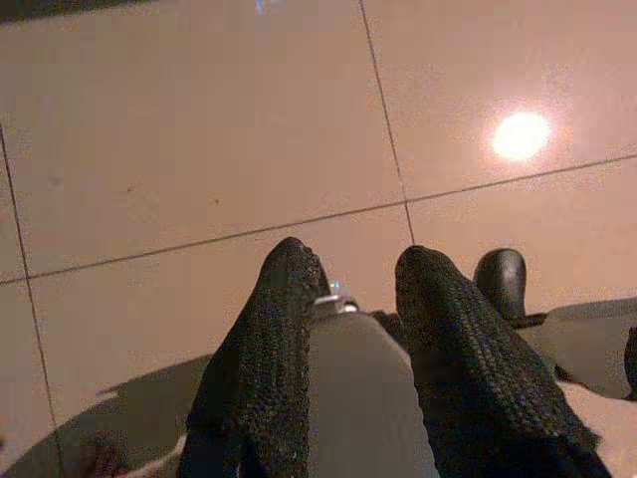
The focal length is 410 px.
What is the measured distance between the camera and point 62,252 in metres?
0.58

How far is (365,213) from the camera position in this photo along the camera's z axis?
612 mm

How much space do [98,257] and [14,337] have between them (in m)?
0.16

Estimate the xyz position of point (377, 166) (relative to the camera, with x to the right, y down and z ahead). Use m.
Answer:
(0.085, -0.110, 0.613)

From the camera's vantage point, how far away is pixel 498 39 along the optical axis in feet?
2.06

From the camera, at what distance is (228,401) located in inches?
2.33

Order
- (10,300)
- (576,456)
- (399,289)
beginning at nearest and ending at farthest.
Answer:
(576,456), (399,289), (10,300)

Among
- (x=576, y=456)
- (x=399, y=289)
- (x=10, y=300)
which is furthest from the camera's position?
(x=10, y=300)

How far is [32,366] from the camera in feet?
1.87

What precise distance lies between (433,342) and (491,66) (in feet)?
2.20

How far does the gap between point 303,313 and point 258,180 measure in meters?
0.54

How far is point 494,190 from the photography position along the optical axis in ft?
2.05

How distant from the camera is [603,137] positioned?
63.9 centimetres

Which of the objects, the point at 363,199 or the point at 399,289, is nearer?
the point at 399,289

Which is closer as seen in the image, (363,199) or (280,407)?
(280,407)

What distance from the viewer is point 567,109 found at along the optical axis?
0.63m

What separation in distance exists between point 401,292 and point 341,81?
57.2 cm

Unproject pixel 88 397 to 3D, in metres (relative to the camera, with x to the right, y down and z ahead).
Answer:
(-0.341, 0.232, 0.576)

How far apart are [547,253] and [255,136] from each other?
1.612 feet

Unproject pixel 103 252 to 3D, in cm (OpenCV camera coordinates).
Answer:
(-32.1, 2.1, 58.2)

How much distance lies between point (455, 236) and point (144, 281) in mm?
471

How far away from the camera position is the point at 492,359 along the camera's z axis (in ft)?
0.20
